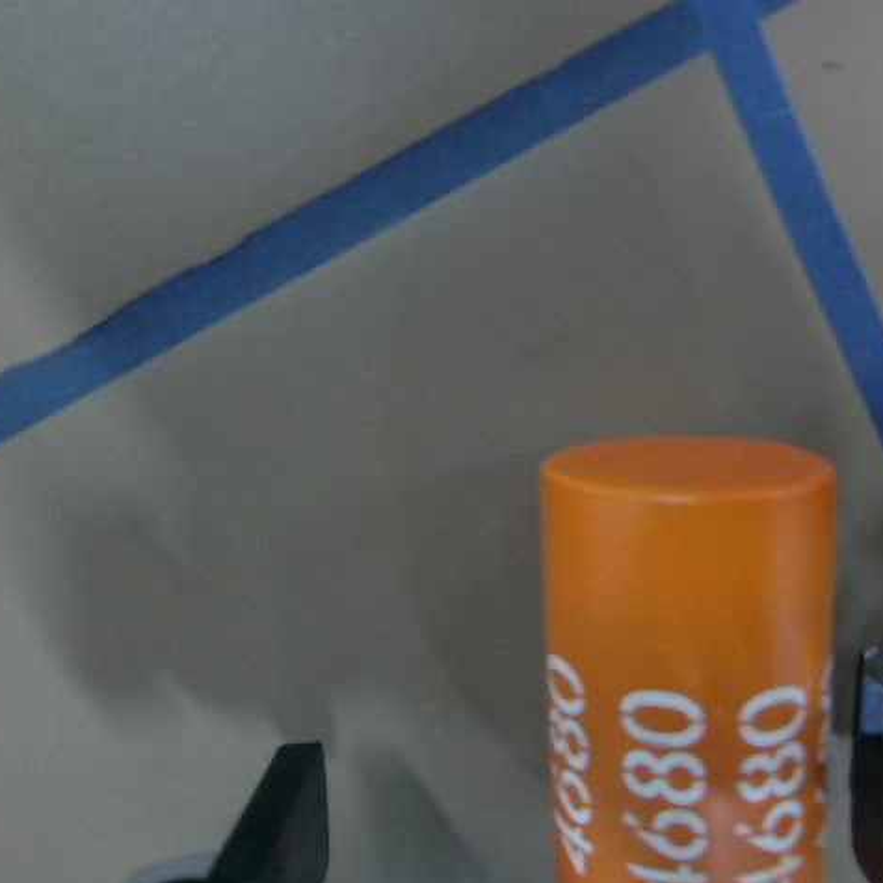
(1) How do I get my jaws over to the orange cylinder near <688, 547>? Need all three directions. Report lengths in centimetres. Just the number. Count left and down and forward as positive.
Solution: (-1.2, -4.8, -3.6)
